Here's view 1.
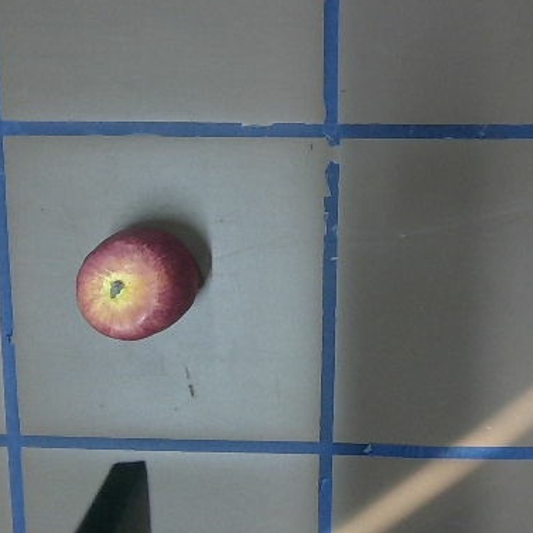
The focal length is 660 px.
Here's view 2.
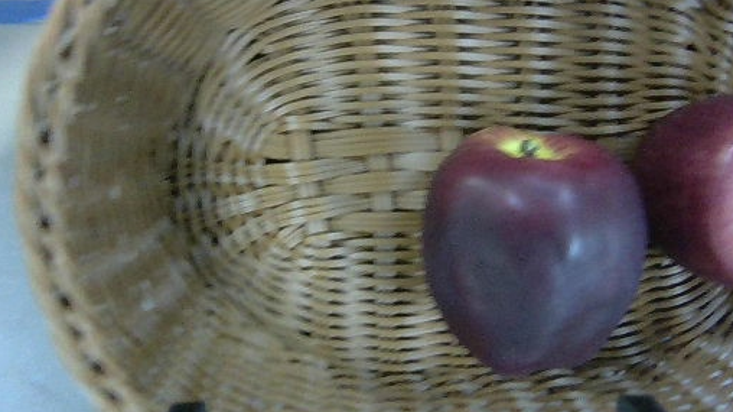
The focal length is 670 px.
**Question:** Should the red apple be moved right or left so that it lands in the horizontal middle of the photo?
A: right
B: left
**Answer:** B

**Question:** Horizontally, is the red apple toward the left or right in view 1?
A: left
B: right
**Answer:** A

